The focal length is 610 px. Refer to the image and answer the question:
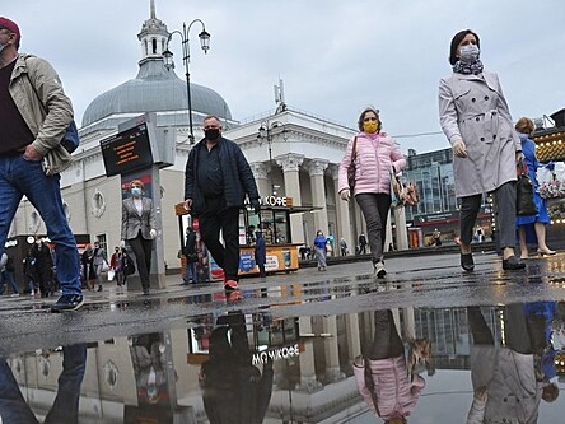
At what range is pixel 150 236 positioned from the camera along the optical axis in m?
9.10

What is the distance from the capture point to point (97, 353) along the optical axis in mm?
2020

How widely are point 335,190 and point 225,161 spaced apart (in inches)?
2037

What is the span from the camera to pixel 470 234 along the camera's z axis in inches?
222

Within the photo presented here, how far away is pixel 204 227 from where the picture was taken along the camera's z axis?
576 centimetres

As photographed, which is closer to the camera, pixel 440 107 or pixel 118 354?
pixel 118 354

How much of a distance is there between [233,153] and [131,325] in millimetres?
3001

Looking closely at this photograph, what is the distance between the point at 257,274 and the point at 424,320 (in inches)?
720

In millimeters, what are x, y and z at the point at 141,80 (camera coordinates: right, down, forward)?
(-13739, -12822, 60137)

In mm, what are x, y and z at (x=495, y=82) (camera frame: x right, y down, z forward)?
(1839, -1120, 5233)

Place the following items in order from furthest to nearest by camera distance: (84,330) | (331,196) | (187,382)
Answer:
(331,196), (84,330), (187,382)

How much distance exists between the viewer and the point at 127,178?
14.1 m

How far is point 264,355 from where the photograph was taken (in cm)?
172

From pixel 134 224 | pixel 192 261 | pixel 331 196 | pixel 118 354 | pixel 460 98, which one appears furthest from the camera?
pixel 331 196

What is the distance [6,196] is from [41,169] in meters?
0.29

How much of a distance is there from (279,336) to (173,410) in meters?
0.97

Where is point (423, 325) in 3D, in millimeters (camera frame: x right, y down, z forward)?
(487, 392, 2108)

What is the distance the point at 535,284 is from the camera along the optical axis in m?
3.25

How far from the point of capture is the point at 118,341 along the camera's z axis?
7.52ft

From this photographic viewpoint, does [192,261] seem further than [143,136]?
Yes

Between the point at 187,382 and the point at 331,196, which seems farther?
the point at 331,196

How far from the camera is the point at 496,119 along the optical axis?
5090 mm

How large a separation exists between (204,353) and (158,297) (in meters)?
4.82
